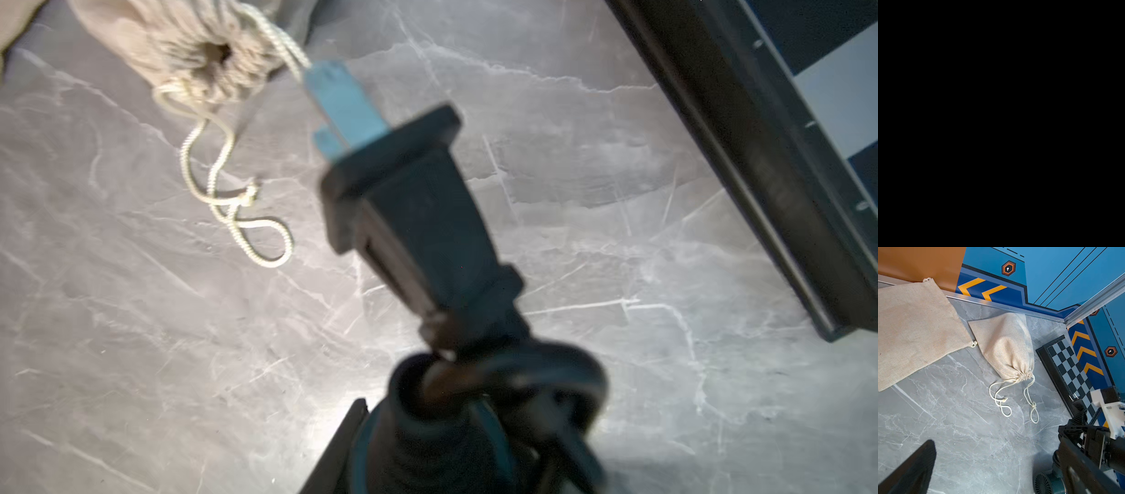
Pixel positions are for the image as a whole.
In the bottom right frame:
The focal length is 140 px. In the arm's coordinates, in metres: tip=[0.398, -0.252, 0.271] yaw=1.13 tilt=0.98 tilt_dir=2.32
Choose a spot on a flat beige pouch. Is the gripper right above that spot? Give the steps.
Flat beige pouch: at (894, 329)
Spot straight below the gripper: (941, 437)
Offset right in the image ~ -0.135 m
Offset up in the image ~ 0.212 m
Image right, in the arm's axes = (cos(yaw), sin(yaw)) = (cos(1.13), sin(1.13)) = (0.427, 0.904)
Image up, in the arm's axes = (-sin(yaw), cos(yaw)) = (-0.904, 0.427)
Move = offset right * image right + offset up * image up = -0.135 * (0.427, 0.904) + 0.212 * (-0.904, 0.427) = (-0.249, -0.032) m
Target = tip + move = (0.398, -0.252) + (-0.249, -0.032) = (0.149, -0.284) m
Distance to move = sqrt((-0.249)**2 + (-0.032)**2) = 0.251 m
Lined up (within 0.02 m)? 0.251 >= 0.02, so no
